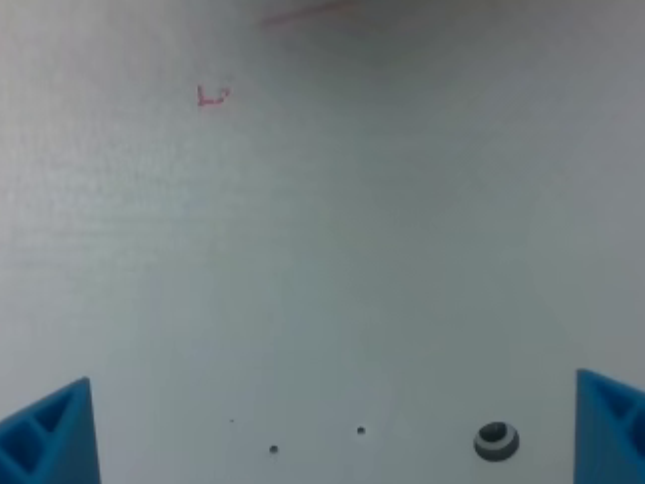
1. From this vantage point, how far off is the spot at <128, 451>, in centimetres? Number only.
48.8
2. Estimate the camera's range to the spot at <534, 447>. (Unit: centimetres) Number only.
49.2
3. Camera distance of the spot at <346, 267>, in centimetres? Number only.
46.2
